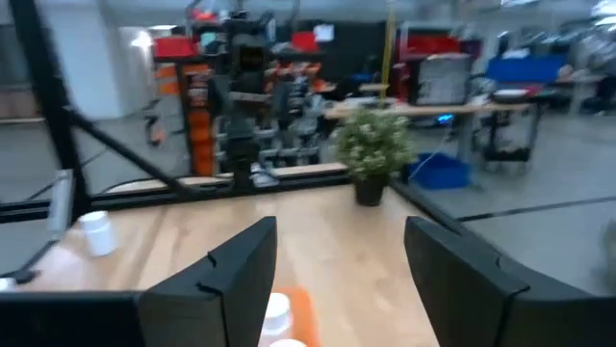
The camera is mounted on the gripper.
Question: Along the viewing direction, how far away is the spot at (x=508, y=158)? Tell me briefly.
Answer: Roughly 3.06m.

Question: Estimate the true distance between the spot at (x=186, y=251) and the spot at (x=508, y=158). Tell me briefly.
Answer: It comes to 3.35m.

Question: Estimate the distance from the camera to the spot at (x=186, y=251). Tell me briefly.
Answer: Depth: 0.54m.

